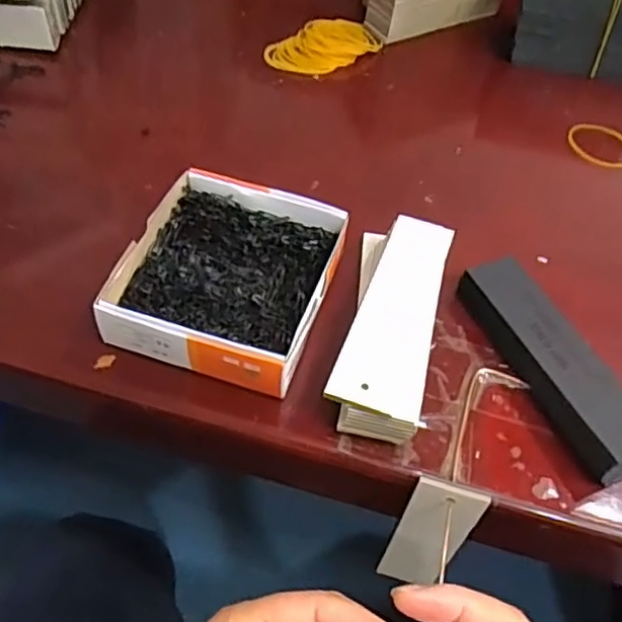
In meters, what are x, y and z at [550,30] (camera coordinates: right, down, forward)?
(0.189, -0.221, 0.516)

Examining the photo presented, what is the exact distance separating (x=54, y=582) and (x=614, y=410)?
453 mm

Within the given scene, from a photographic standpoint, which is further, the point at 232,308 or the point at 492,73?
the point at 492,73

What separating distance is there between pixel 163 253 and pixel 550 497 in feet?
0.751

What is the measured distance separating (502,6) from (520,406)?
407mm

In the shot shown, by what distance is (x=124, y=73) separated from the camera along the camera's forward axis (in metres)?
0.611

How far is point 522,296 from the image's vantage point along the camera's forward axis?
35.3cm

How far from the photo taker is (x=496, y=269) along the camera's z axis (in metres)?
0.363

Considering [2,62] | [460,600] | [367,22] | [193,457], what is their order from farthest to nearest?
1. [193,457]
2. [367,22]
3. [2,62]
4. [460,600]

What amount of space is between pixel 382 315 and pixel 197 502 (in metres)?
0.789

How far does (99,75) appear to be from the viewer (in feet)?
1.900

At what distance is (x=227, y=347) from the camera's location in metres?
0.305

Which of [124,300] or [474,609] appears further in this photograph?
[124,300]

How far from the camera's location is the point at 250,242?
0.363m

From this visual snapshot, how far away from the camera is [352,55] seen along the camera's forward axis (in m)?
0.515

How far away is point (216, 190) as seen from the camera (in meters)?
0.373

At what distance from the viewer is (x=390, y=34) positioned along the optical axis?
0.533m

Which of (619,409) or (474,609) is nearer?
(474,609)

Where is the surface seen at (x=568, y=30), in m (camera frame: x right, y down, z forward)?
(0.202, -0.220, 0.514)

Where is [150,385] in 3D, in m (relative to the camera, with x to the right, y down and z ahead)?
(-0.081, 0.038, 0.330)

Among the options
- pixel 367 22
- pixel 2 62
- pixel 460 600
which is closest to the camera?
pixel 460 600

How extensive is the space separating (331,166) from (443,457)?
0.938 feet

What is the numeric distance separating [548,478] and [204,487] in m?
0.797
